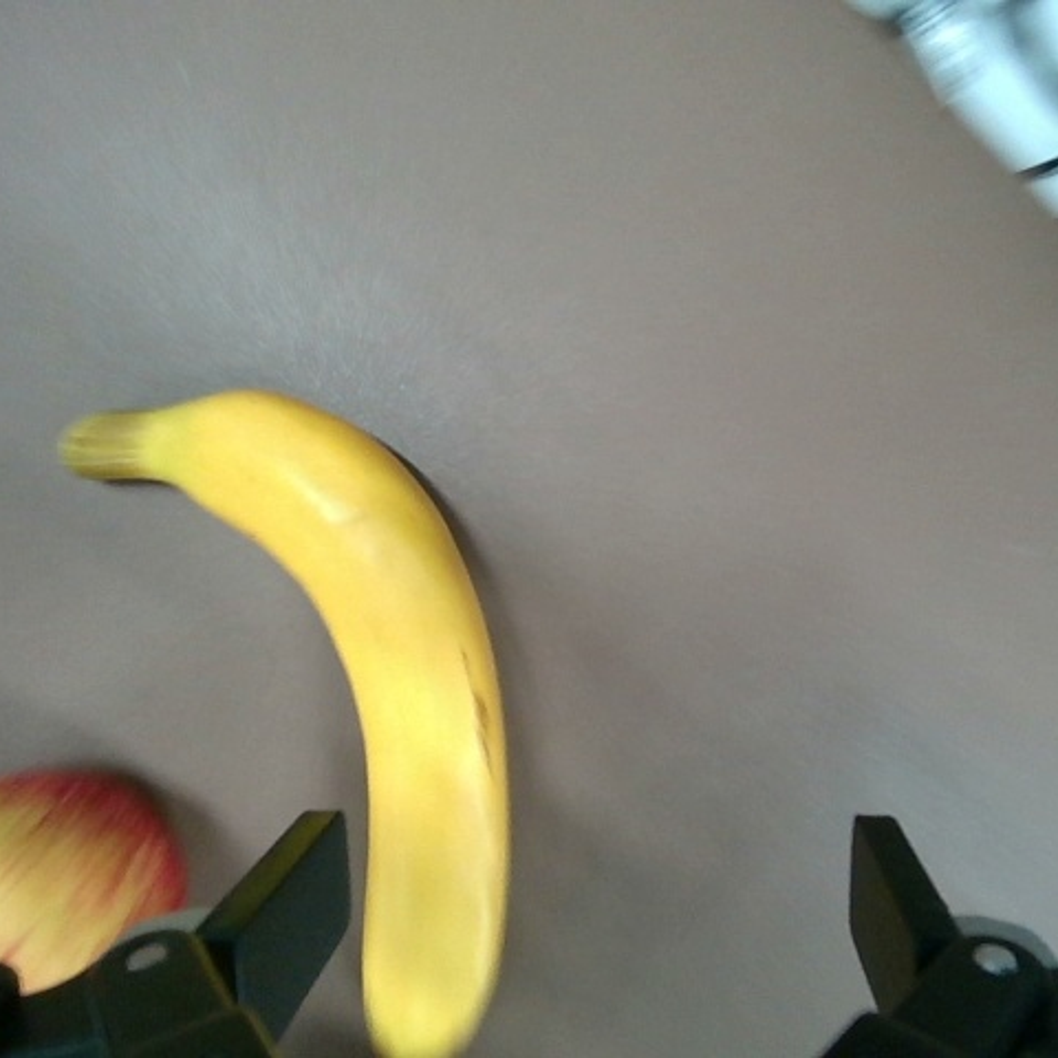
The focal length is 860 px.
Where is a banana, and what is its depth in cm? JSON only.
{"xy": [285, 472], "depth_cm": 20.3}
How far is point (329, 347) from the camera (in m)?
0.234
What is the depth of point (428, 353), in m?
0.237
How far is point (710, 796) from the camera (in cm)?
25.7
